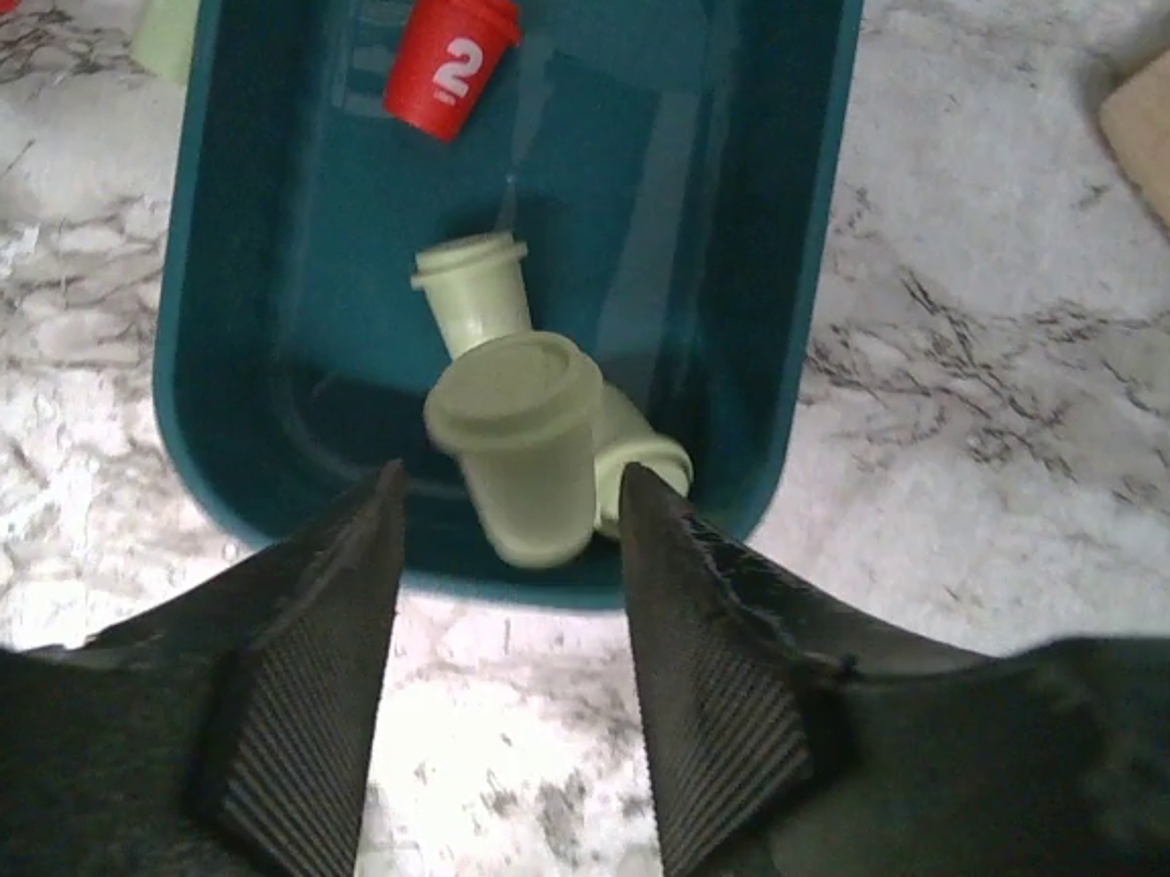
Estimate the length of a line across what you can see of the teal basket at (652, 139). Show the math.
Actual size: about 16.4 cm
Opposite edges: (178, 178), (819, 269)
Size in the image = sqrt((819 - 178)^2 + (269 - 178)^2) = 647 px
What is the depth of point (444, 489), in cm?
26.5
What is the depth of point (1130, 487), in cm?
27.9
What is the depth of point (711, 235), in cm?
26.3
